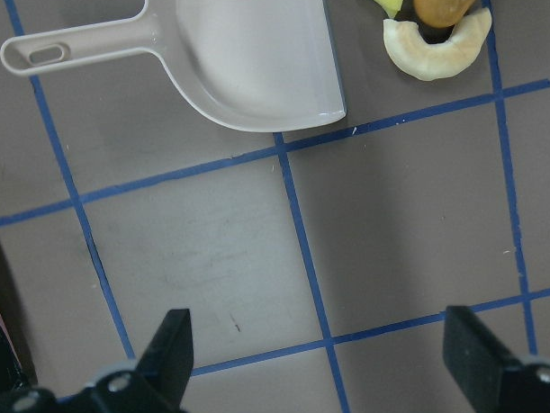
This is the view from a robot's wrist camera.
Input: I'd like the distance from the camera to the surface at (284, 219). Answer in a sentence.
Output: I'd say 18.8 in.
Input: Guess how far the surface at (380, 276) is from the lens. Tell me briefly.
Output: About 19.2 in.
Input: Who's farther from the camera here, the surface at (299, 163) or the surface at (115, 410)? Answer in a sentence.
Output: That would be the surface at (299, 163).
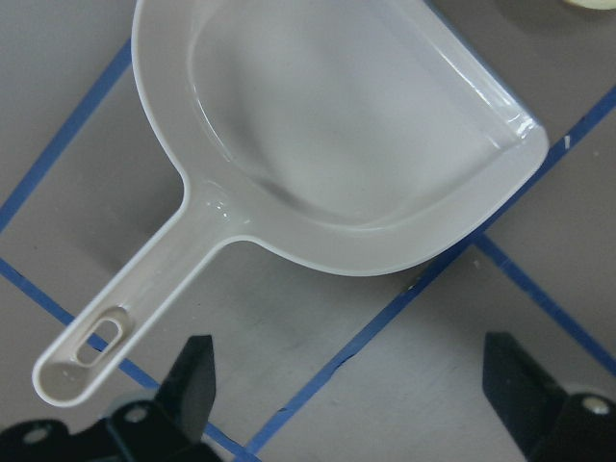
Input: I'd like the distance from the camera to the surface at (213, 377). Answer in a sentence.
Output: I'd say 5.7 in.
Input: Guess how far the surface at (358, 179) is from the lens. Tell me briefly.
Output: About 11.5 in.
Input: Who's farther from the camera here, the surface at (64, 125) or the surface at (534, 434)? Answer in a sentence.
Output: That would be the surface at (64, 125).
